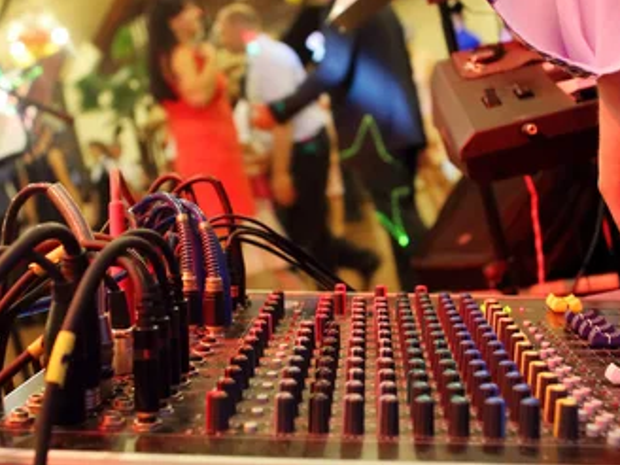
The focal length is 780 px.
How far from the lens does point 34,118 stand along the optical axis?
3.65 metres

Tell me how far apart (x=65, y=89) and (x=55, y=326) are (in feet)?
11.0

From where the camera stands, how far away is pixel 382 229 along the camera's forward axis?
3384 millimetres

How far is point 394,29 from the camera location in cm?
332

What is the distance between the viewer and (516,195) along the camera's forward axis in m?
2.48

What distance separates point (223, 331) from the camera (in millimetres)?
813

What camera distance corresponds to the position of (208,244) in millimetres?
856

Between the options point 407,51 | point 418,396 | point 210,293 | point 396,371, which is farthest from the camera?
point 407,51

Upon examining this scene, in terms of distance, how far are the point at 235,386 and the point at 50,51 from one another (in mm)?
3434

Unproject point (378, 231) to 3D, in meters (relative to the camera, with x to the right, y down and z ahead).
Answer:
(0.30, 0.00, 3.39)

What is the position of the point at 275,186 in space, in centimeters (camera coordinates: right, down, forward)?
(-15, -20, 345)

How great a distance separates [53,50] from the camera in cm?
366

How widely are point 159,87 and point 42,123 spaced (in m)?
0.59

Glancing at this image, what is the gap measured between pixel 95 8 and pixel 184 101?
0.61 metres

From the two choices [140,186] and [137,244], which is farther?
[140,186]

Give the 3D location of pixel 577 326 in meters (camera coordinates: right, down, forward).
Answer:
(0.27, 0.10, 0.79)

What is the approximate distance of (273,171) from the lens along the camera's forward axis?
345cm

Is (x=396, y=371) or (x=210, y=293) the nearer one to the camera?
(x=396, y=371)

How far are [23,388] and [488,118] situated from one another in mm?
885

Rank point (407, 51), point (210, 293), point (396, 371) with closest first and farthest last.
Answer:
point (396, 371), point (210, 293), point (407, 51)

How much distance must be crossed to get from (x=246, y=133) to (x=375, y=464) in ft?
10.2

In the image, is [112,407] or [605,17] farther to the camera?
[605,17]

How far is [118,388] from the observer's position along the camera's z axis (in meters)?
0.62
